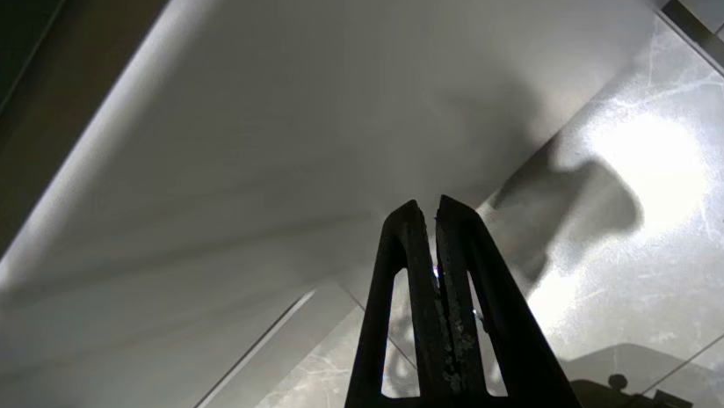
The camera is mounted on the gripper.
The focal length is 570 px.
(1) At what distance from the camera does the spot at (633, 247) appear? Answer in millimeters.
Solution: Estimated at 785 millimeters.
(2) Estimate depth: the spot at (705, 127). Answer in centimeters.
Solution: 74.1 centimeters, roughly.
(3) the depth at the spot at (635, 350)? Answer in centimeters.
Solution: It's roughly 79.0 centimeters from the lens.
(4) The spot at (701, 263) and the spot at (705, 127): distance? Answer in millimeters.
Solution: Roughly 184 millimeters in a straight line.
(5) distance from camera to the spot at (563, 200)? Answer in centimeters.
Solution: Estimated at 82.3 centimeters.
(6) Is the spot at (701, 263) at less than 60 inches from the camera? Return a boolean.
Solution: True
